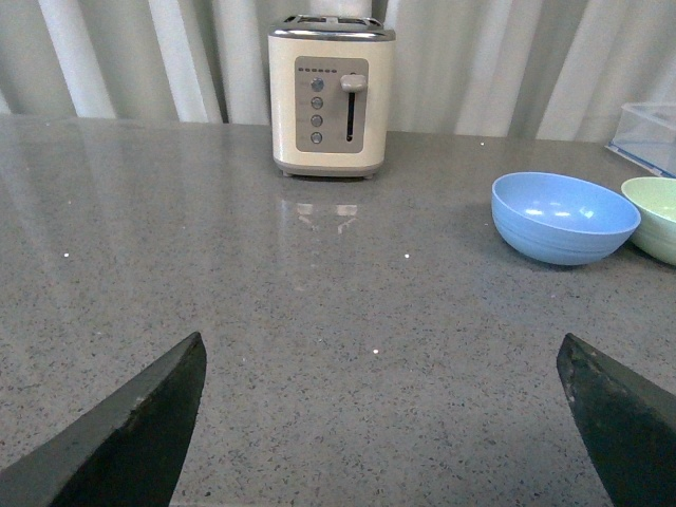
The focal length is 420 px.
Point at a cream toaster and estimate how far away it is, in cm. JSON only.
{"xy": [332, 62], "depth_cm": 47.2}
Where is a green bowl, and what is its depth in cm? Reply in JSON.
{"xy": [653, 194], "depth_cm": 47.6}
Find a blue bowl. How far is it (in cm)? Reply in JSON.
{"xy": [543, 226], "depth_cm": 36.0}
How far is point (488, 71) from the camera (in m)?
0.704
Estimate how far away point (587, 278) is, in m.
0.394
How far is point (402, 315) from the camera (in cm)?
34.0
